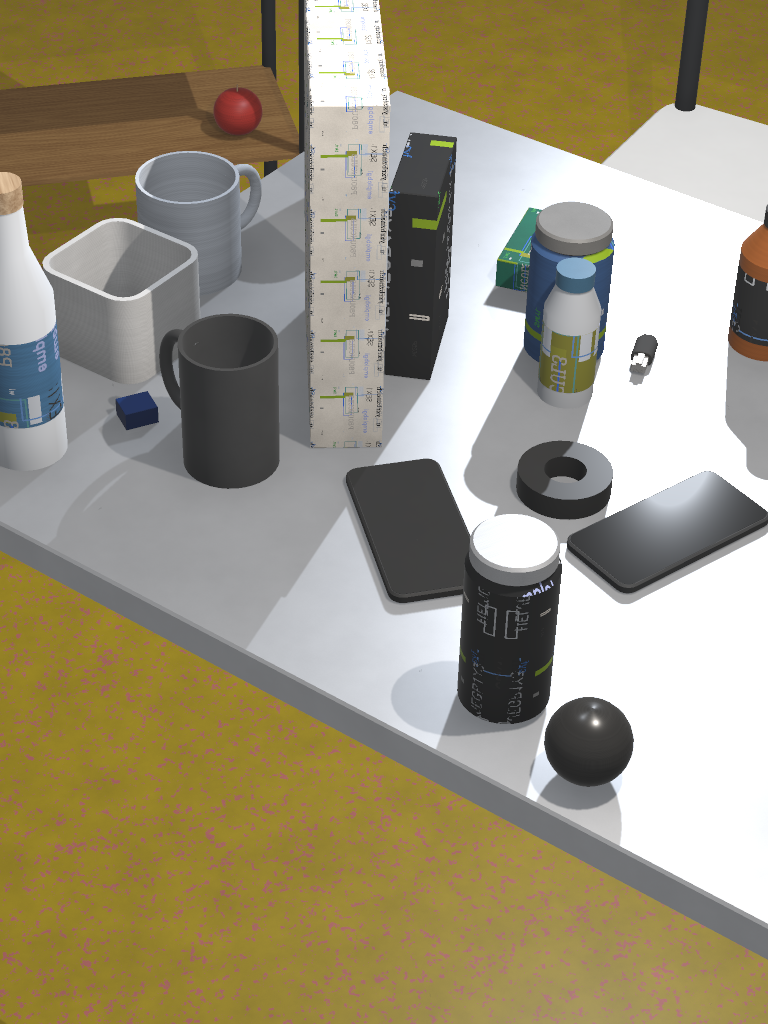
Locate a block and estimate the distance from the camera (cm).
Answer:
[137,410], 162.9 cm

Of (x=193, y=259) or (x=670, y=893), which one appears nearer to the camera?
(x=670, y=893)

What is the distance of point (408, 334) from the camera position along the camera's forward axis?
5.474ft

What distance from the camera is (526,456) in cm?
158.8

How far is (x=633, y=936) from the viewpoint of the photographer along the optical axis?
2.339 m

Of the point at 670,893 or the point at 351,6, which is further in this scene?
the point at 351,6

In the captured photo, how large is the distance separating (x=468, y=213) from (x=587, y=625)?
1.802 feet

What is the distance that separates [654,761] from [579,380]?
1.269 feet

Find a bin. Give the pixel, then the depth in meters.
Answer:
(122, 323), 1.644 meters

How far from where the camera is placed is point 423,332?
65.54 inches

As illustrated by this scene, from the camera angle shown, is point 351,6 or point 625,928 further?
point 625,928

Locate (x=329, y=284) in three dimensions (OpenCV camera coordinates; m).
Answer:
(-0.039, -0.164, 1.527)

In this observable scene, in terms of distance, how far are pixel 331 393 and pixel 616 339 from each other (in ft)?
0.929

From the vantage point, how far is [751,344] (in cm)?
171.8

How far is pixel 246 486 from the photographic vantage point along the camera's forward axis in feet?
5.192

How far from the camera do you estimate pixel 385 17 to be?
4068 mm

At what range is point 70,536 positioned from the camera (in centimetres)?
153.4

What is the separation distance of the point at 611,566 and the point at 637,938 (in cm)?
94.2

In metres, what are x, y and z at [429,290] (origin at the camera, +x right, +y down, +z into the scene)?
(0.035, -0.172, 1.639)
